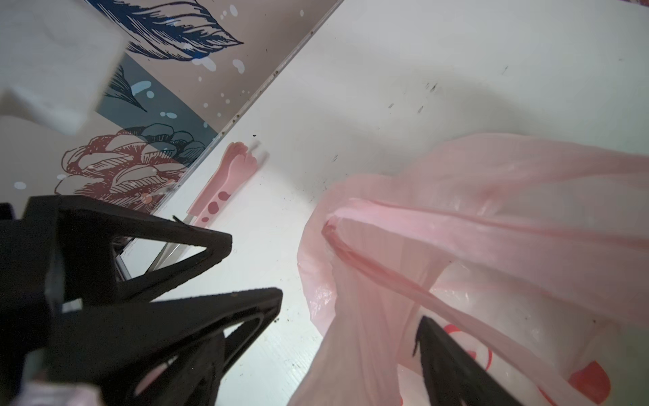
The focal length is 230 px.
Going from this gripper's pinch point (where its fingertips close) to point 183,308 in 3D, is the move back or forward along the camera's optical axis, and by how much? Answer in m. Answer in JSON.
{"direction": "back", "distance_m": 0.018}

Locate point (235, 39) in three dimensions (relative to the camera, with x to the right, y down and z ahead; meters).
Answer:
(-0.151, -0.257, 0.390)

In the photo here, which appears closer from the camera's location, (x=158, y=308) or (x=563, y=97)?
(x=158, y=308)

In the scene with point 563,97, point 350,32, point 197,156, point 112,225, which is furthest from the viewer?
point 197,156

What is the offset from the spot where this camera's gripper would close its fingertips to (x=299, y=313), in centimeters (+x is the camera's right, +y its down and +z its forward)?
(-2.8, 7.8, 18.1)

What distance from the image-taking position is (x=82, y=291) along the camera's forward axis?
0.107 m

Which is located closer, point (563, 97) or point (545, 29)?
point (563, 97)

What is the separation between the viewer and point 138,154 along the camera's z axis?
1.234ft

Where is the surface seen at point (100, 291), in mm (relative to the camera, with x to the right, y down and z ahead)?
(-110, 42, 112)

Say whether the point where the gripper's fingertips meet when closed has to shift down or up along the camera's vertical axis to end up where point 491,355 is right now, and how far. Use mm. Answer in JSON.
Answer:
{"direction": "down", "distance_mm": 90}

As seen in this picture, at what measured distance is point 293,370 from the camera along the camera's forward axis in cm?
25.9

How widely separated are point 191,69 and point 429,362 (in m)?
0.455

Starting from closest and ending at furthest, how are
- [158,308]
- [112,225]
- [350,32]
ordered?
1. [158,308]
2. [112,225]
3. [350,32]

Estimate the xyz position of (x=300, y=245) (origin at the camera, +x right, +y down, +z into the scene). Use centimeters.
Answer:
(-3.0, 5.5, 29.8)

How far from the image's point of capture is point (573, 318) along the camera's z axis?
0.692ft

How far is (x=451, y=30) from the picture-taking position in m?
0.341

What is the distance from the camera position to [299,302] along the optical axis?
0.916 feet

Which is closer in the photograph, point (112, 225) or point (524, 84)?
point (112, 225)

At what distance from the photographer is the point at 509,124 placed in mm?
280

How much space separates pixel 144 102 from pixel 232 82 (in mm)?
145

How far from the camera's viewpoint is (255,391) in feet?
0.862

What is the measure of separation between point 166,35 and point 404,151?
1.199 feet

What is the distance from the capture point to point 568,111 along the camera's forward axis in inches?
10.56

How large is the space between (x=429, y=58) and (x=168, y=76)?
395 millimetres

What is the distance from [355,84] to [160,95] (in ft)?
0.998

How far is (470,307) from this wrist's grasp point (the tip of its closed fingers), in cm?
21.4

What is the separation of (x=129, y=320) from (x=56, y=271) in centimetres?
4.1
